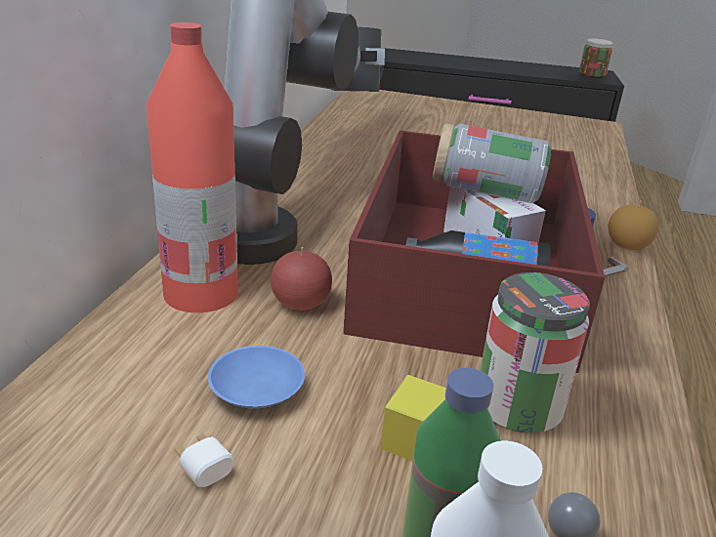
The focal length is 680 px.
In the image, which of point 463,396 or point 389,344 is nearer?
point 463,396

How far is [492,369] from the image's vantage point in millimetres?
635

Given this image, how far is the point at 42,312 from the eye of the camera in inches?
28.82

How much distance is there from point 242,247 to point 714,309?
207.8 centimetres

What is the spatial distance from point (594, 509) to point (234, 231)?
1.540ft

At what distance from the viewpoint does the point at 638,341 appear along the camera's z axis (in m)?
0.796

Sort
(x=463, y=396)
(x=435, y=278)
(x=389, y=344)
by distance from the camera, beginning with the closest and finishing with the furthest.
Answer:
1. (x=463, y=396)
2. (x=435, y=278)
3. (x=389, y=344)

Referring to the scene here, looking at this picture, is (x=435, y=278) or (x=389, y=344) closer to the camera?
(x=435, y=278)

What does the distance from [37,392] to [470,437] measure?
17.20 inches

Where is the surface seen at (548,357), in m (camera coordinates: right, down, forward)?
(0.167, 0.078, 0.598)

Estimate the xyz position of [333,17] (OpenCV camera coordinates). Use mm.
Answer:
(-31, -322, 871)

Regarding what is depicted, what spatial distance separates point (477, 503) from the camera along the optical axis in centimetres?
34.8

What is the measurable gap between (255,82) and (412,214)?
0.344 metres

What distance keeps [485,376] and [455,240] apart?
1.368 ft

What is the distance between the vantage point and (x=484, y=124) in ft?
4.891

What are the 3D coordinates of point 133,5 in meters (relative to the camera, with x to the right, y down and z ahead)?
(-0.259, -0.304, 0.787)

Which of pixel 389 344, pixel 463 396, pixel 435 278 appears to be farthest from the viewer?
pixel 389 344

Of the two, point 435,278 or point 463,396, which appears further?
point 435,278

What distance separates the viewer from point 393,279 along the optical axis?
28.51 inches

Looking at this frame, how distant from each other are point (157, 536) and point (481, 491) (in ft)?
0.963

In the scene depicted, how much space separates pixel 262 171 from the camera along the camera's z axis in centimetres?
83.0

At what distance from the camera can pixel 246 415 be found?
647mm

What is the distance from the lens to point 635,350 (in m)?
0.780
